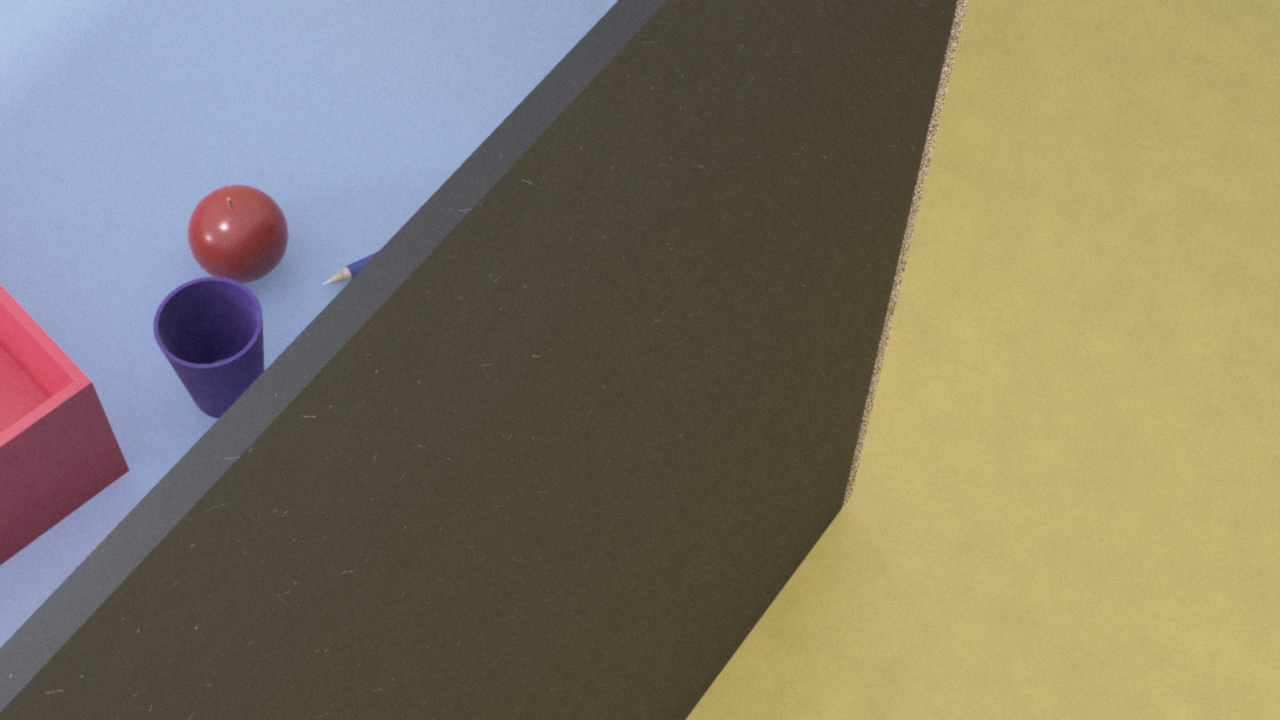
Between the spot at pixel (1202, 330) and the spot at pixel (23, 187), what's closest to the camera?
The spot at pixel (23, 187).
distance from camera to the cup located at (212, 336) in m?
Roughly 1.40 m.
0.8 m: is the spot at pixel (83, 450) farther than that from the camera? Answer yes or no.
Yes.
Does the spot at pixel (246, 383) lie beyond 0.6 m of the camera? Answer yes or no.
Yes.
